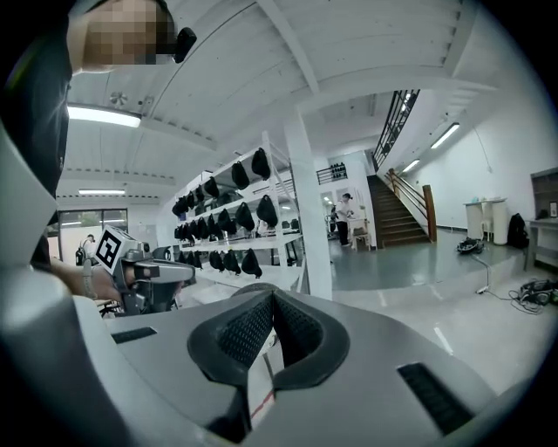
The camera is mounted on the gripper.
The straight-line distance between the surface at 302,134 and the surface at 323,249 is 1.37 meters.
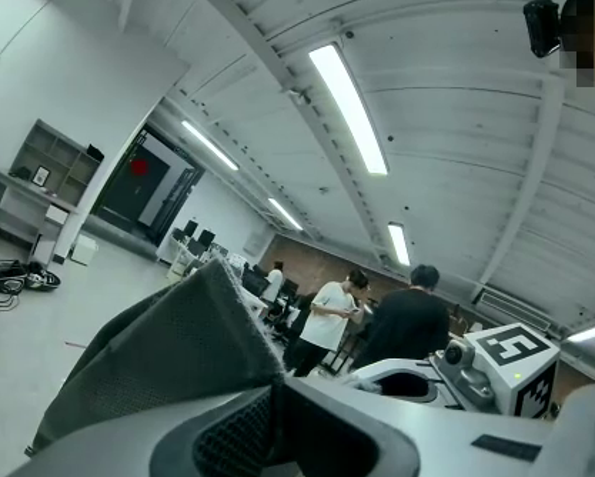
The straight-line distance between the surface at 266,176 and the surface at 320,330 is 3.48 meters.
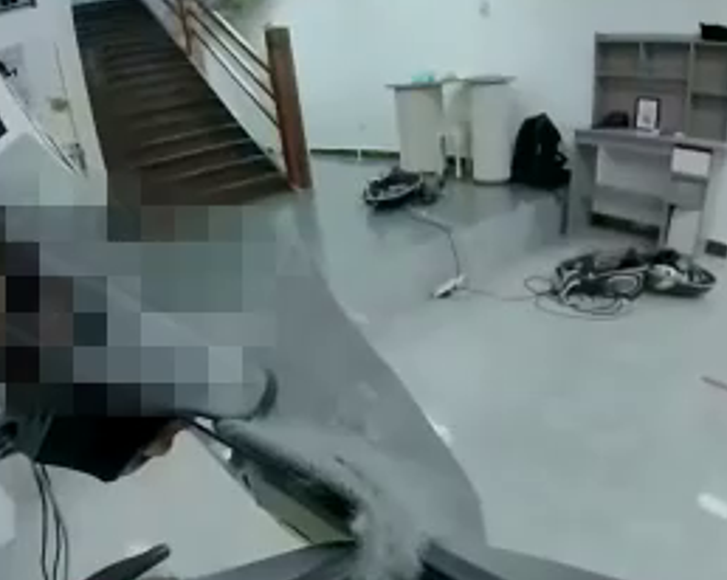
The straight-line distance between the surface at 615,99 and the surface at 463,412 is 2.33 meters.
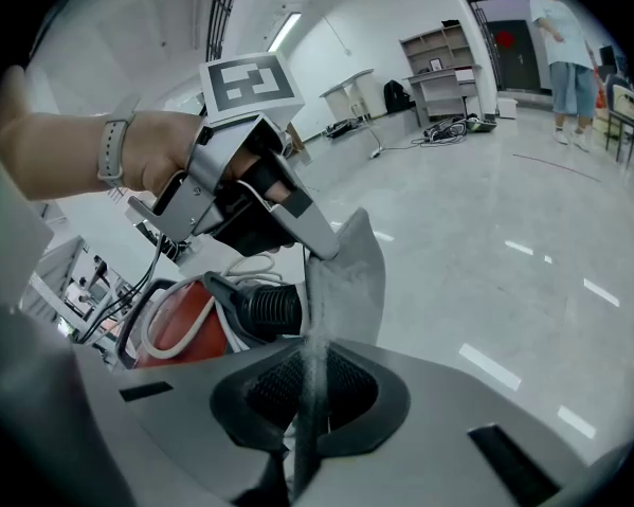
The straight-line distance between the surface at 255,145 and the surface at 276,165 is 0.02 meters.
